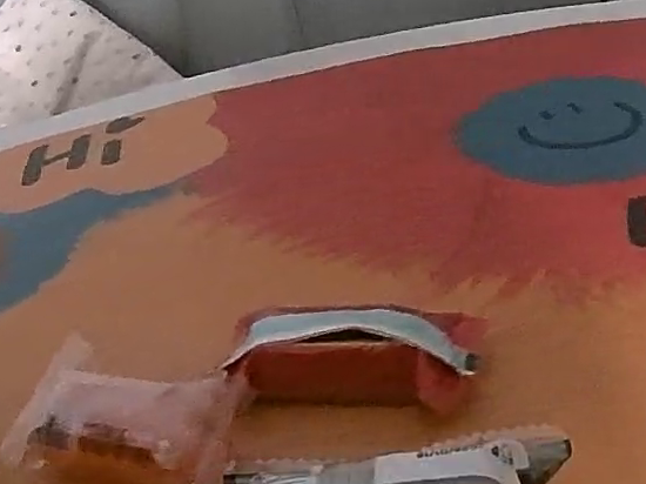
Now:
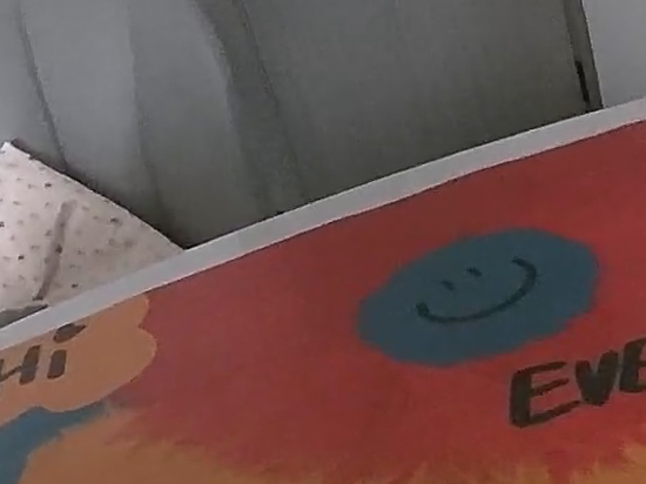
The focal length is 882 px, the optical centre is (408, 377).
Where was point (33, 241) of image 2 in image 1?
[49, 68]
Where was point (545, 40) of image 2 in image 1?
out of view
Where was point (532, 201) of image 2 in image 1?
[629, 57]
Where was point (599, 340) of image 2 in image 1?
out of view
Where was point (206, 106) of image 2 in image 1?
out of view
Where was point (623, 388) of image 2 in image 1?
out of view
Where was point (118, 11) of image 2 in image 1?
out of view
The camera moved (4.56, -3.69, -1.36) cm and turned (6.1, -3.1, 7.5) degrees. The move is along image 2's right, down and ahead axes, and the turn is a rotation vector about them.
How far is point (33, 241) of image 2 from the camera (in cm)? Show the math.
In image 1: (49, 68)
Lens distortion: too large to triangulate
Estimated depth ≈ 90.1 cm
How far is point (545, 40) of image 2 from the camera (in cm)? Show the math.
In image 1: out of view, so can't triangulate
Estimated depth ≈ 182.4 cm
